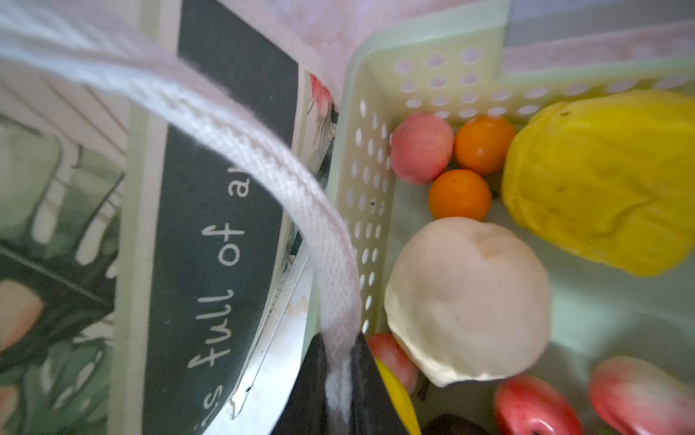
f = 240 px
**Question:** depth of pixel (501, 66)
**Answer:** The camera is 11 cm from pixel (501, 66).

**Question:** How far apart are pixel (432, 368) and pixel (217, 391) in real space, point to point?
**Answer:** Approximately 11 cm.

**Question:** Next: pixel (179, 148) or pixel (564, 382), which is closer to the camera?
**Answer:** It's pixel (179, 148).

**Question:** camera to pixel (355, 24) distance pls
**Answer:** Looks like 22 cm.

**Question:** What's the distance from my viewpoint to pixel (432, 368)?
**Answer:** Pixel (432, 368) sits about 11 cm away.

